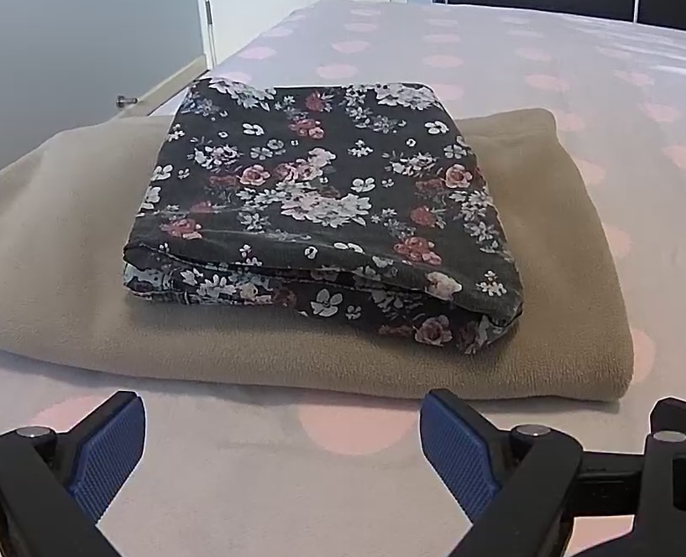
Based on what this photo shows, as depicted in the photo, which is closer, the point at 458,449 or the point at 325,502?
the point at 458,449

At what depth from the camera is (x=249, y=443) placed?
33.9 cm

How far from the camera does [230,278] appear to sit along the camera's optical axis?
0.375 meters

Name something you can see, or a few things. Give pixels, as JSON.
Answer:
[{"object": "folded beige blanket", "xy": [15, 273]}, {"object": "floral garment", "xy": [322, 205]}]

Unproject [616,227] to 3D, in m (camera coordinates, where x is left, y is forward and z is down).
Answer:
(-0.245, 0.519, -0.043)

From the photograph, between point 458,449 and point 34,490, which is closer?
point 34,490

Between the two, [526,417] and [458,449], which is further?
[526,417]

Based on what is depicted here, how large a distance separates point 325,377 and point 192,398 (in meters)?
0.084

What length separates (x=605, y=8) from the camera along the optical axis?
203.0 centimetres

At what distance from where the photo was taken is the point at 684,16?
6.266ft

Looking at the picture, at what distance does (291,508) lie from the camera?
1.000ft

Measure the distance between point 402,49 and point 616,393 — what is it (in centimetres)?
73.7

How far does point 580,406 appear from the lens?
356 mm

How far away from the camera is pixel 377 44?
0.969 meters

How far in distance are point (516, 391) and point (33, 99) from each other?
1.661 m

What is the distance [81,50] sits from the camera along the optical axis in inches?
67.56

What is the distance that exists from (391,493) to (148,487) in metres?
0.132

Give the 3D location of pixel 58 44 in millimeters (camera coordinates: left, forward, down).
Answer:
(833, 1615, -689)
